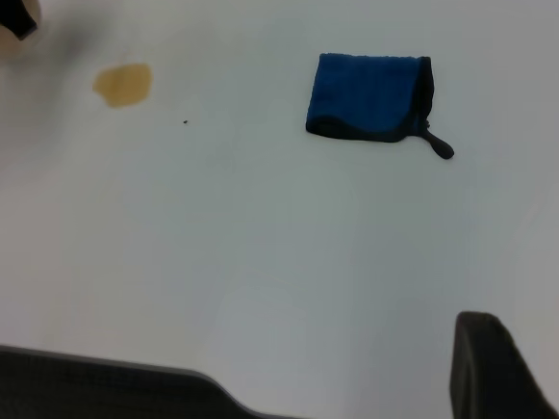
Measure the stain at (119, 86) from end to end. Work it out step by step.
True size ≈ 6.1 cm
Opposite edges: (94, 92), (152, 79)
Size in pixels = √((152 − 94)² + (92 − 79)²) = 59 px
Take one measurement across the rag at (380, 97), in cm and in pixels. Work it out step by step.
True size ≈ 12.5 cm
Opposite edges: (313, 85), (431, 107)
Size in pixels = √((431 − 313)² + (107 − 85)²) = 120 px
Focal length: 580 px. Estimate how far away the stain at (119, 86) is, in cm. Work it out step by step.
Depth = focal length × true size ÷ size in pixels = 580 × 6.1 ÷ 59 = 60.0 cm
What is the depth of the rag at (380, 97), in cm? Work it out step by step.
Depth = focal length × true size ÷ size in pixels = 580 × 12.5 ÷ 120 = 60.4 cm
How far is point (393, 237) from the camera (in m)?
0.529
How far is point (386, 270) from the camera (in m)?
0.512
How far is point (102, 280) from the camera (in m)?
0.506
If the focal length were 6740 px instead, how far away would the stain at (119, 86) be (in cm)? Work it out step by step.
Depth = focal length × true size ÷ size in pixels = 6740 × 6.1 ÷ 59 = 696.8 cm
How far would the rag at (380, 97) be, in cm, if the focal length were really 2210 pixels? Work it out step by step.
Depth = focal length × true size ÷ size in pixels = 2210 × 12.5 ÷ 120 = 230.2 cm
